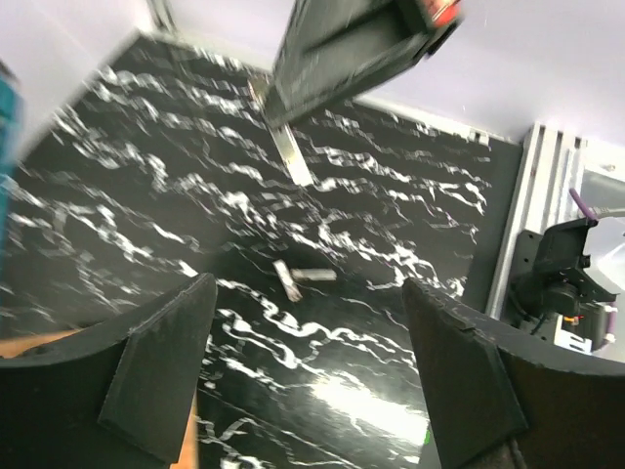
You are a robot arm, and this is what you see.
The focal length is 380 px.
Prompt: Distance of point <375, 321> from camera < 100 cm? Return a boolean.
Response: true

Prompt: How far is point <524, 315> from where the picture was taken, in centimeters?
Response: roughly 49 cm

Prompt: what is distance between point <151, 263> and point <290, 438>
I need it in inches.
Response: roughly 12 in

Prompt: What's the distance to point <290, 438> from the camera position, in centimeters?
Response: roughly 44 cm

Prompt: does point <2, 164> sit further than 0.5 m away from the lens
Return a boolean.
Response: false

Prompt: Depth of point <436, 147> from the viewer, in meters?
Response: roughly 0.62 m

